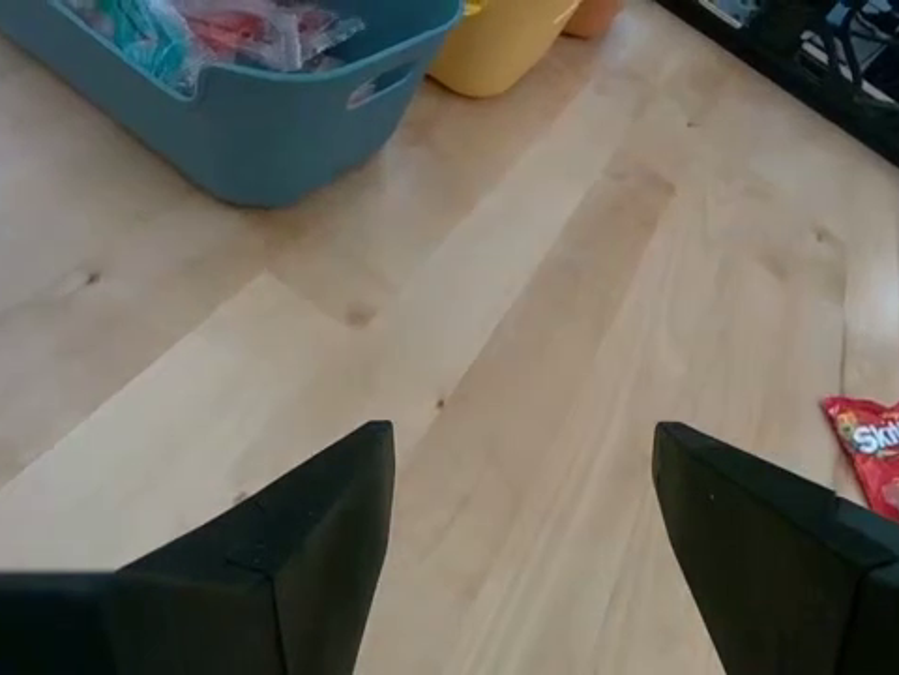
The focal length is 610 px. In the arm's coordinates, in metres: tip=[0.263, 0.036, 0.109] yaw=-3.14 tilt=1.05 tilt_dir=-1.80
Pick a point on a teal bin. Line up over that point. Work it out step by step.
Teal bin: at (268, 134)
Where the gripper would land: (374, 609)
Error right in the image ~ -0.071 m
Error up in the image ~ 0.145 m
Image right, in the arm's axes = (cos(yaw), sin(yaw)) = (cos(-3.14), sin(-3.14)) = (-1.000, -0.002)
Image up, in the arm's axes = (-sin(yaw), cos(yaw)) = (0.002, -1.000)
Move = error right * image right + error up * image up = -0.071 * (-1.000, -0.002) + 0.145 * (0.002, -1.000) = (0.071, -0.145) m
Goal = tip + move = (0.263, 0.036) + (0.071, -0.145) = (0.334, -0.109) m
Length of the move = sqrt(0.071**2 + (-0.145)**2) = 0.161 m
Already lined up (within 0.02 m)? 0.161 >= 0.02, so no
